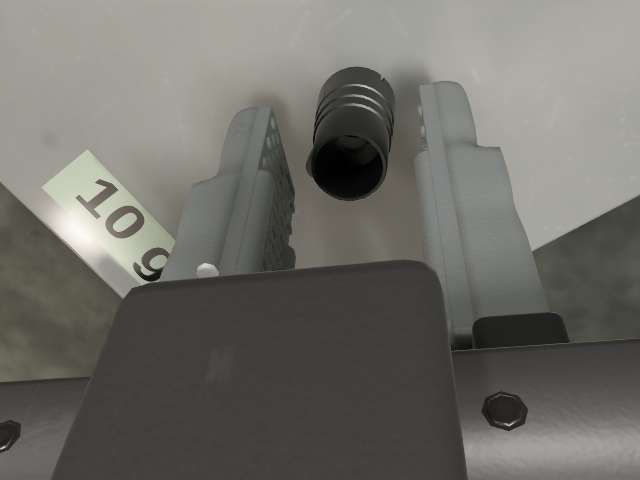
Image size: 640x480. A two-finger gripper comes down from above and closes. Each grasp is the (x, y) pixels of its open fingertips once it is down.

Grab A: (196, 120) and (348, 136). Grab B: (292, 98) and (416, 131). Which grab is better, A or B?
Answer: B

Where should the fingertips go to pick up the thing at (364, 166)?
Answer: [[275, 109], [432, 126]]

